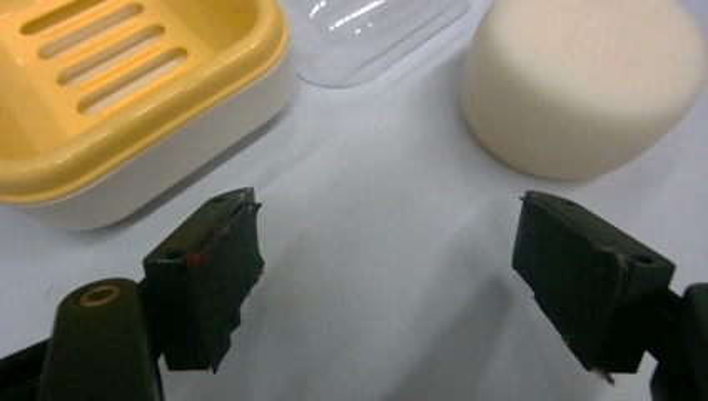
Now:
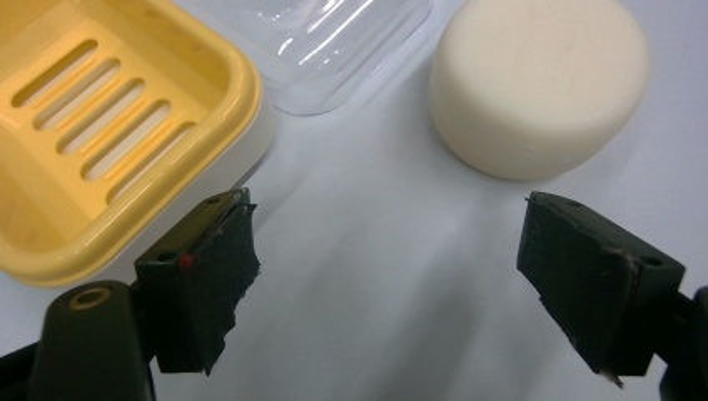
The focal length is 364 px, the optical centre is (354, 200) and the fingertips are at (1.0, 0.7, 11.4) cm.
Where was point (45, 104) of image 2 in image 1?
[57, 35]
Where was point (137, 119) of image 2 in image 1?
[150, 65]
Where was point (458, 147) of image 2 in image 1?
[488, 132]
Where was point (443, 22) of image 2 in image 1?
[478, 18]
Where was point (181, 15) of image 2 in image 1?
out of view
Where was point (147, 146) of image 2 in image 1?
[154, 90]
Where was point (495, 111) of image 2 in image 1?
[539, 85]
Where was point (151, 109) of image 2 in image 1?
[167, 57]
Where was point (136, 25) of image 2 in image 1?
out of view
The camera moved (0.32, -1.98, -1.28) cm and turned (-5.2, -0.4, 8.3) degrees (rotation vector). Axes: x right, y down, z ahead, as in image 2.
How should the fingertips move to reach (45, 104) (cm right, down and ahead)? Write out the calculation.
In image 1: (57, 35)
Lens distortion: small
Corrected for the turn = (57, 35) rotated by (5.2, 0.4, -8.3) degrees = (25, 42)
Disparity in y = 42 − 104 = -62 px
Pixels from centre = 42 − 200 = -158 px
Depth = (focal length × move down − pixels from centre × move ahead) ÷ disparity = (364 × (-1.98) − (-158) × (-1.28)) ÷ (-62) = (-720.72 − 202.24) ÷ (-62) = -922.96 ÷ (-62) = 14.9 cm
Right of the camera ≈ -12.8 cm
Down from the camera ≈ -4.0 cm
Offset = (right, down, depth) − fingertips = (-12.8, -4.0, 14.9) − (1.0, 0.7, 11.4) = (-13.8, -4.7, 3.5) cm
Between the fingers? no
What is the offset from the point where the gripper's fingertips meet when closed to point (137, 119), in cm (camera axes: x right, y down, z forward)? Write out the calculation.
In image 1: (150, 65)
Lens distortion: small
Corrected for the turn = (150, 65) rotated by (5.2, 0.4, -8.3) degrees = (126, 59)
Disparity in y = 59 − 119 = -60 px
Pixels from centre = 59 − 200 = -141 px
Depth = (focal length × move down − pixels from centre × move ahead) ÷ disparity = (364 × (-1.98) − (-141) × (-1.28)) ÷ (-60) = (-720.72 − 180.48) ÷ (-60) = -901.2 ÷ (-60) = 15.0 cm
Right of the camera = (x − centre x) × depth ÷ focal length = (137 − 354) × 15.0 ÷ 364 = -8.9 cm
Down from the camera = (y − centre y) × depth ÷ focal length = (119 − 200) × 15.0 ÷ 364 = -3.3 cm
Offset = (right, down, depth) − fingertips = (-8.9, -3.3, 15.0) − (1.0, 0.7, 11.4) = (-9.9, -4.0, 3.6) cm
Between the fingers? no
